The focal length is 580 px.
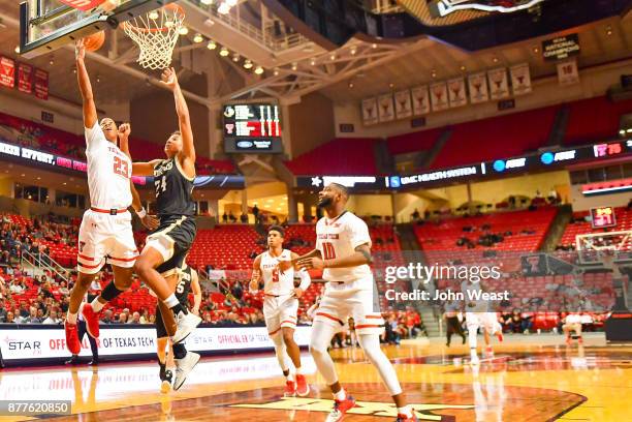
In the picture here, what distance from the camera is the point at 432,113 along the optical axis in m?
40.0

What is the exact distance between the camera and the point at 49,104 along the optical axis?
104 feet

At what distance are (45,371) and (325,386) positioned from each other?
251 inches

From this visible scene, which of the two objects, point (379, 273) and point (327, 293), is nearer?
point (327, 293)

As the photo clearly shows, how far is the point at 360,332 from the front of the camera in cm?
548

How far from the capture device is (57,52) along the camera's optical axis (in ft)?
88.9

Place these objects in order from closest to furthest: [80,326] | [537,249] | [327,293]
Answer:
[327,293] < [80,326] < [537,249]

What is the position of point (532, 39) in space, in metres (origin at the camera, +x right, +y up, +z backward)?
(10.81, 8.54, -29.17)

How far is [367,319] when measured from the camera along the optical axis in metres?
5.51

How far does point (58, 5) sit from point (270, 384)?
6.24 m

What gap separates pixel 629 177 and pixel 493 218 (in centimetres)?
785

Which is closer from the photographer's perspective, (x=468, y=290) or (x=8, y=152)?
(x=468, y=290)

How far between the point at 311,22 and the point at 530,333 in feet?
52.2

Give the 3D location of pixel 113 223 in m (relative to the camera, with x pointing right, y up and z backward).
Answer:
(-2.07, -0.13, -5.95)

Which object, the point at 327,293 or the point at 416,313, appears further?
the point at 416,313

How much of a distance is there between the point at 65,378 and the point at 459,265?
45.6ft

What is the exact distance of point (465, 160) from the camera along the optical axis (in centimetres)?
3650

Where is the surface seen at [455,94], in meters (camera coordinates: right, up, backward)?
(8.97, 7.45, -37.41)

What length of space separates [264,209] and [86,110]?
122 feet

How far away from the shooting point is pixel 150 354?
15609mm

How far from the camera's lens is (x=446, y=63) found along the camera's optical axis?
115 feet

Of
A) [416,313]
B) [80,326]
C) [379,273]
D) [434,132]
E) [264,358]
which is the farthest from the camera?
[434,132]

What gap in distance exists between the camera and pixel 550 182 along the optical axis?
127 feet
